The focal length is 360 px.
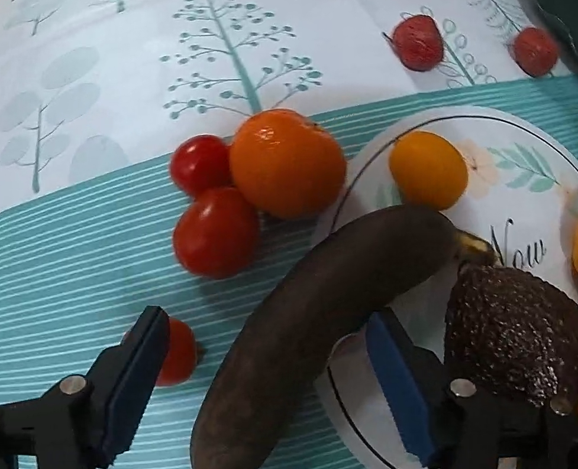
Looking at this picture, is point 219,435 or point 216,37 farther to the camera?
point 216,37

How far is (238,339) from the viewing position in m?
0.121

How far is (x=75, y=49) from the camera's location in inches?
7.41

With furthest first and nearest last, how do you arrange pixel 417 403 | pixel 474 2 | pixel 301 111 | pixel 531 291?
pixel 474 2 > pixel 301 111 > pixel 531 291 > pixel 417 403

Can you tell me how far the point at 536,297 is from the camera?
0.329ft

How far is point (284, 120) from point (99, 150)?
10.4 centimetres

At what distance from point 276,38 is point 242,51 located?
0.84 inches

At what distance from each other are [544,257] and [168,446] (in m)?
0.197

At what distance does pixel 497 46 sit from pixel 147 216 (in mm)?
239

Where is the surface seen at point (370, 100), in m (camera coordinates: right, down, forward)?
(0.043, -0.068, 0.175)

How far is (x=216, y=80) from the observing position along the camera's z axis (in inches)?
6.99

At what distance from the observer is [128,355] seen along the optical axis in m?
0.081

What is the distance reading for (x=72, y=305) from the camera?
144 millimetres

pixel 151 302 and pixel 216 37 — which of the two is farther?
pixel 216 37

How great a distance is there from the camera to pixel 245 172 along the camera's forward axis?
12.5 cm

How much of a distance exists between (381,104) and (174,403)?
0.171 meters

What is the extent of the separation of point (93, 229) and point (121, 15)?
155 millimetres

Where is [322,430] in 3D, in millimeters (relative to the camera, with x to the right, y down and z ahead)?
(15, 80, 133)

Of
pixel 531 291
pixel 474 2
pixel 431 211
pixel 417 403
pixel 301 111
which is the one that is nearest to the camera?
pixel 417 403

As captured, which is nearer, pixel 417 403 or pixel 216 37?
pixel 417 403

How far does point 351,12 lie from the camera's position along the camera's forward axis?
0.194 metres

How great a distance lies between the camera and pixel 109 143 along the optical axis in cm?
16.7

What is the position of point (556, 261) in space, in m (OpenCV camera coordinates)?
(0.140, 0.015, 0.152)
